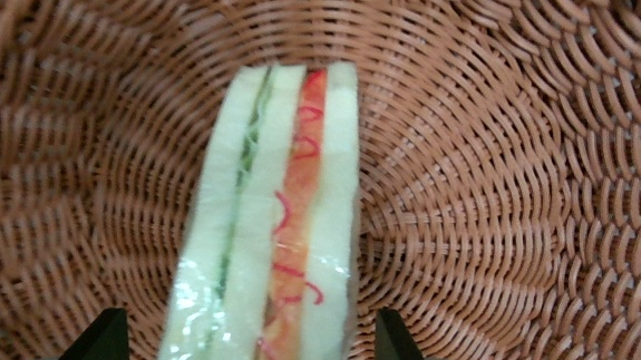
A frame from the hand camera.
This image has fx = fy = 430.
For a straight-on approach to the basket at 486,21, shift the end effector 90 millimeters right and 111 millimeters up.
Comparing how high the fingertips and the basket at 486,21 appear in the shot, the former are lower.
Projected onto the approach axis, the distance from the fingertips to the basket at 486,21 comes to 22 millimeters.
